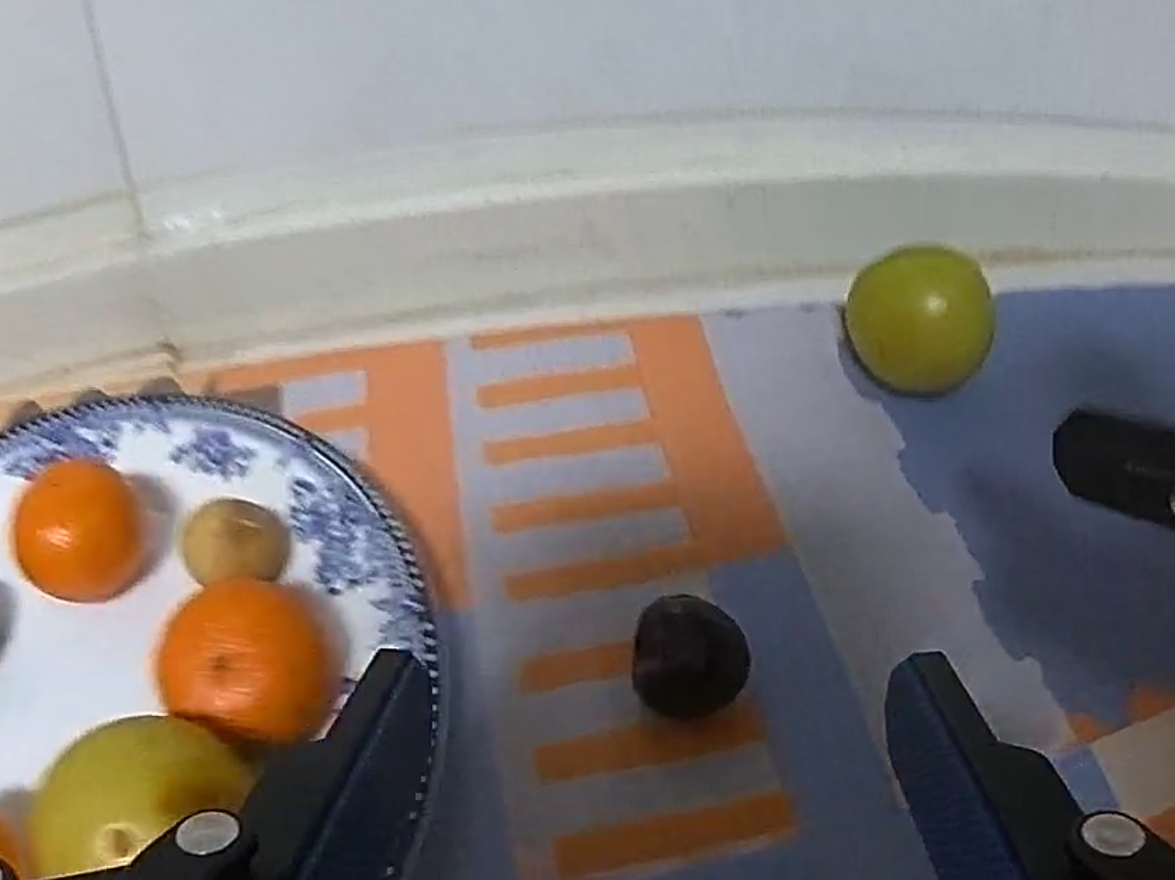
When the loose dark plum is pulled away from the green fruit at (918,320), which side of the loose dark plum goes first, right or left?
[a] right
[b] left
b
In pixel coordinates, is x of the loose dark plum minus x of the green fruit at (918,320) negative or positive?
[a] positive
[b] negative
b
Would tapping the blue-patterned plate at (375,531) from the right move it closer to the middle of the image?
[a] no
[b] yes
a
Reading the picture downward from its upper edge, which comes last, the green fruit at (918,320) or the loose dark plum?
[a] the green fruit
[b] the loose dark plum
b
